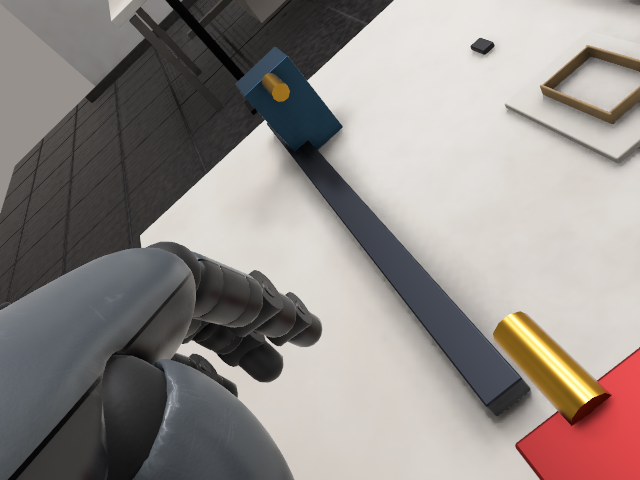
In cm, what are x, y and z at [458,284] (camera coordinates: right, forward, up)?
(13.3, 47.9, -4.3)

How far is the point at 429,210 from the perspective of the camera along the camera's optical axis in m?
0.555

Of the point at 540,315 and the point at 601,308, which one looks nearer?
the point at 601,308

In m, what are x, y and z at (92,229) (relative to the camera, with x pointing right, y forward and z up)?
(-1.535, 3.364, 0.071)

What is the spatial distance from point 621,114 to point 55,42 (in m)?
5.911

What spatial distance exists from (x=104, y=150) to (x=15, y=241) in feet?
3.582

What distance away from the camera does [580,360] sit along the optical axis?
37.8cm

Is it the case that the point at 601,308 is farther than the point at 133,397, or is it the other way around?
the point at 601,308

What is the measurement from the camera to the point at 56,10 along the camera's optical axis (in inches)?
197.80

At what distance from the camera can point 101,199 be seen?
3.593 metres

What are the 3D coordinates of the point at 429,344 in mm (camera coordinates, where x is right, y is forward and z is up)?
(101, 461, -97)

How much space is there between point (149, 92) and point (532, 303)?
4555 mm

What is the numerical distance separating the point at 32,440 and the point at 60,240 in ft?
13.130

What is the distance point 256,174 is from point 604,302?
1.865 ft

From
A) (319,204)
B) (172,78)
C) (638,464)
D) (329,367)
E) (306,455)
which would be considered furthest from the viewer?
(172,78)

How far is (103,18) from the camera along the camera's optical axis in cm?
520.3

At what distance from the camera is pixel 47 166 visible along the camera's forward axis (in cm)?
509.0

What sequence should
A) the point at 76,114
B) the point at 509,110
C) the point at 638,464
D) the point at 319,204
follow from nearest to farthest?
the point at 638,464 → the point at 509,110 → the point at 319,204 → the point at 76,114

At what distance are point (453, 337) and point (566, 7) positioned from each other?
17.90 inches

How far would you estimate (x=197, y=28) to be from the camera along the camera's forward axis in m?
2.594

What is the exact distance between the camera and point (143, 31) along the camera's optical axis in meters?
2.820

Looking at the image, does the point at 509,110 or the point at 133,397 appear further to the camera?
the point at 509,110

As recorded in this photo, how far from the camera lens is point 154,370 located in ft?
0.284
